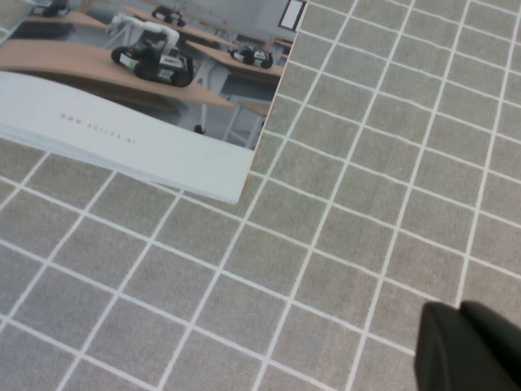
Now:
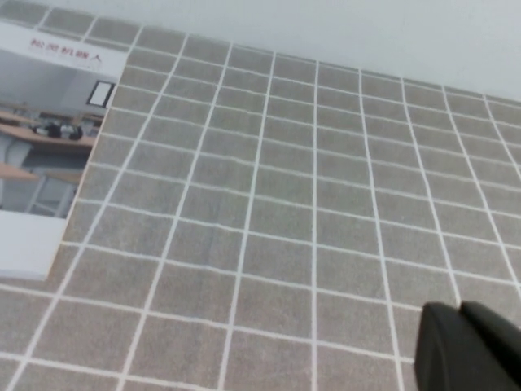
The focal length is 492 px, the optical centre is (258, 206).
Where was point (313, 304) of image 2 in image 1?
[463, 271]
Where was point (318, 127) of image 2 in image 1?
[511, 72]
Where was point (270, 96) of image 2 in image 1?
[464, 26]
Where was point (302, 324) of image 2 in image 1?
[448, 289]
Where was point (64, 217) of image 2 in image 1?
[253, 148]
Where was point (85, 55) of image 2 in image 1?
out of view
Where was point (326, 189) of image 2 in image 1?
[503, 149]
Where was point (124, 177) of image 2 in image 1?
[305, 112]
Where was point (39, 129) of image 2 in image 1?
[236, 54]
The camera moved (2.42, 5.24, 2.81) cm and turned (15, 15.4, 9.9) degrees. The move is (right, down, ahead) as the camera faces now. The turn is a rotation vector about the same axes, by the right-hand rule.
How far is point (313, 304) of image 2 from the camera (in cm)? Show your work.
In image 1: (463, 271)
Lens distortion: small
Without the rotation = (463, 271) rotated by (-15, -15.4, -9.9) degrees = (347, 374)
Disparity in y = 374 − 304 = 70 px
Pixels from centre = 374 − 206 = 168 px
Depth = (focal length × move down − pixels from centre × move ahead) / disparity = (492 × 5.24 − 168 × 2.81) / 70 = (2578.08 − 472.08) / 70 = 2106 / 70 = 30.1 cm
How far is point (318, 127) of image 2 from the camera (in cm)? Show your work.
In image 1: (511, 72)
Lens distortion: small
Without the rotation = (511, 72) rotated by (-15, -15.4, -9.9) degrees = (342, 184)
Disparity in y = 184 − 127 = 57 px
Pixels from centre = 184 − 206 = -22 px
Depth = (focal length × move down − pixels from centre × move ahead) / disparity = (492 × 5.24 − (-22) × 2.81) / 57 = (2578.08 − (-61.82)) / 57 = 2639.9 / 57 = 46.3 cm
